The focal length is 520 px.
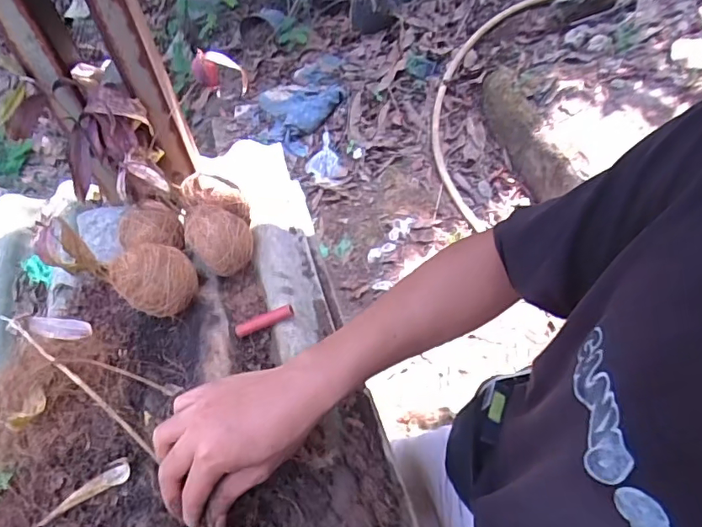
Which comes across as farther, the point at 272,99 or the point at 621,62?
the point at 272,99

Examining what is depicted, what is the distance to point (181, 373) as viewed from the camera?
0.492 metres

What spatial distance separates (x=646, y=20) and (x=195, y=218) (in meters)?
1.733

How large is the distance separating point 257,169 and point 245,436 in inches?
15.37

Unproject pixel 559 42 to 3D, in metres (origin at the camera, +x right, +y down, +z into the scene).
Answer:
(0.668, -0.709, 1.657)

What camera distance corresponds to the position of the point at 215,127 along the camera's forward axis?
5.858ft

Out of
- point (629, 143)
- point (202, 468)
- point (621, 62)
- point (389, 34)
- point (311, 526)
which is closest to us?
point (202, 468)

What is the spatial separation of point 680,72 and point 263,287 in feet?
4.874

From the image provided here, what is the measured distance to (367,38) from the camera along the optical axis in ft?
6.216

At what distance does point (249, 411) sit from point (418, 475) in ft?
0.992

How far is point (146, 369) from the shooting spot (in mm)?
483

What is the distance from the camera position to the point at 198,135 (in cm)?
182.9

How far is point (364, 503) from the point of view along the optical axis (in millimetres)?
394

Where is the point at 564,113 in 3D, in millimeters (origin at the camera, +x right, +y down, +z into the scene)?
(602, -424, 1458)

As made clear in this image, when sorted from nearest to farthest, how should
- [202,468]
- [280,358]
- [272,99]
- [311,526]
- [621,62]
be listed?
[202,468], [311,526], [280,358], [621,62], [272,99]

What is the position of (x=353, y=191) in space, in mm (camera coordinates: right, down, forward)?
(9, -222, 1593)

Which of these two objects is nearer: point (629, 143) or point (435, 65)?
point (629, 143)

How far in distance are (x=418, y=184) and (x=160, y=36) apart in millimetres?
1240

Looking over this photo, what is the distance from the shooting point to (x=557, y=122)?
4.705 ft

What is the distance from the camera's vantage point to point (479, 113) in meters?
1.713

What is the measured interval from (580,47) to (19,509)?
1784 mm

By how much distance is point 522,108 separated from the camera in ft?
4.989

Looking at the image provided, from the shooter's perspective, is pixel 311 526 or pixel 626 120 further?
pixel 626 120
